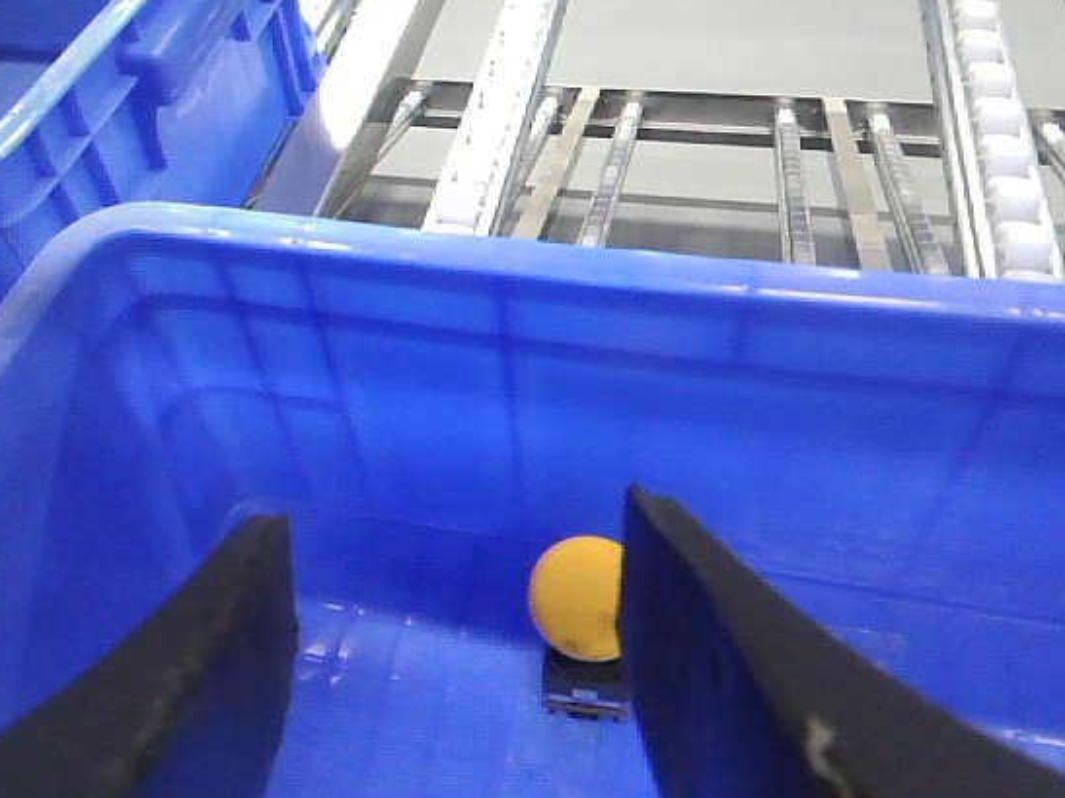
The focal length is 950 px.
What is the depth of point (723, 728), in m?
0.08
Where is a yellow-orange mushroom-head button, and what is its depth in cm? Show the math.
Position in the image: (573, 584)
Edges: (574, 658), (576, 538)
Size in pixels = sqrt((576 - 574)^2 + (658 - 538)^2) = 120 px
Real size: about 3.5 cm
Depth = focal length * real size / size in pixels = 950 * 3.5 / 120 = 27.7 cm
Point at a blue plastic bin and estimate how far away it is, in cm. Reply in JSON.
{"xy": [448, 405], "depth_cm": 32.3}
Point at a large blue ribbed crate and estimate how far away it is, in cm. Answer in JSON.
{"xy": [162, 88], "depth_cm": 41.4}
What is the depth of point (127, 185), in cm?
42.1
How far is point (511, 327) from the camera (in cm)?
28.5
